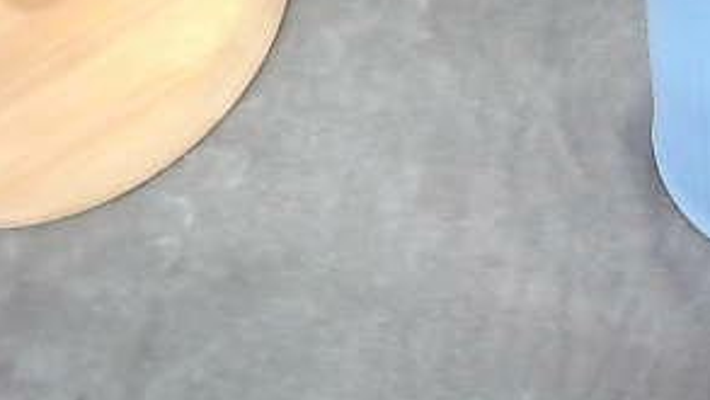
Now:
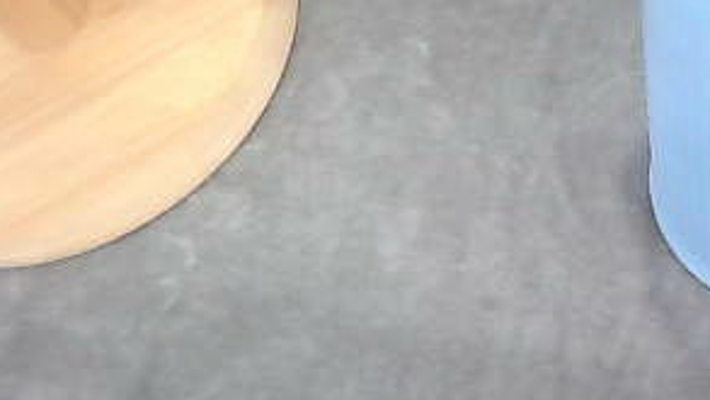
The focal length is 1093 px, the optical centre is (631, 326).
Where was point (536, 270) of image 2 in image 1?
[538, 226]
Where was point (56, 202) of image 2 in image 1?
[53, 161]
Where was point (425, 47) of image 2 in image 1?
[423, 0]
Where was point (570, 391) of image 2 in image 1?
[574, 348]
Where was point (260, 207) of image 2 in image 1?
[258, 165]
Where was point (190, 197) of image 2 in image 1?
[187, 156]
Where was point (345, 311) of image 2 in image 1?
[345, 269]
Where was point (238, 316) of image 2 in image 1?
[238, 275]
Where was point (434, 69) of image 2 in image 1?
[433, 22]
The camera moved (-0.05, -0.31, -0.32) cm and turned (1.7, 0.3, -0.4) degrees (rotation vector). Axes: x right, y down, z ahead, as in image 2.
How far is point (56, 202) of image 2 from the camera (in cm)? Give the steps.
Same point in image 1: (53, 161)
Lens distortion: small
Corrected for the turn = (53, 161) rotated by (-1.7, -0.3, 0.4) degrees = (49, 190)
Shift in y = 190 − 202 = -12 px
Pixels from centre = 190 − 326 = -136 px
Depth = (focal length × move down − pixels from centre × move ahead) ÷ shift = (1093 × (-0.31) − (-136) × (-0.32)) ÷ (-12) = (-338.83 − 43.52) ÷ (-12) = -382.35 ÷ (-12) = 31.9 cm
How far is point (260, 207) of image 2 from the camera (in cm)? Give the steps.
Same point in image 1: (258, 165)
Lens distortion: small
Corrected for the turn = (258, 165) rotated by (-1.7, -0.3, 0.4) degrees = (254, 195)
Shift in y = 195 − 207 = -12 px
Pixels from centre = 195 − 326 = -131 px
Depth = (focal length × move down − pixels from centre × move ahead) ÷ shift = (1093 × (-0.31) − (-131) × (-0.32)) ÷ (-12) = (-338.83 − 41.92) ÷ (-12) = -380.75 ÷ (-12) = 31.7 cm
